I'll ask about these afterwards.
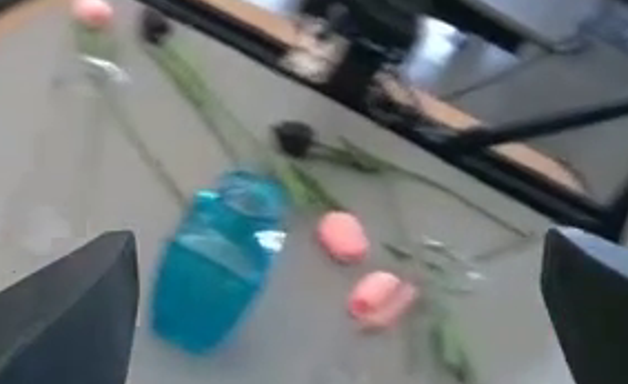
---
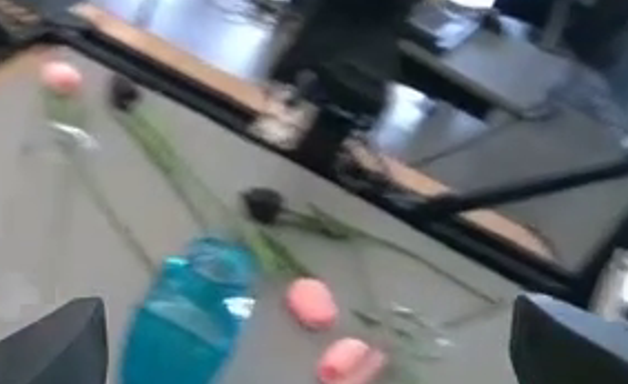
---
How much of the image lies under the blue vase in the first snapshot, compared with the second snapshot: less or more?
More.
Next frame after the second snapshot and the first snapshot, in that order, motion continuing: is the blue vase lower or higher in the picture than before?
Higher.
